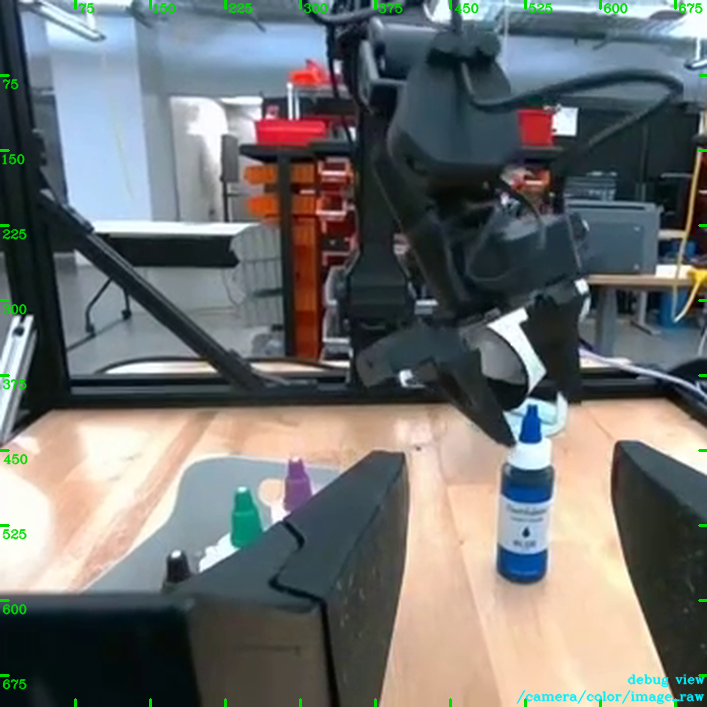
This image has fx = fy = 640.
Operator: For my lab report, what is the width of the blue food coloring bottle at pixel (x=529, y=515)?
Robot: About 1.2 inches
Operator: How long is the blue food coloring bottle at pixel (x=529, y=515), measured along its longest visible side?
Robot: About 4.6 inches
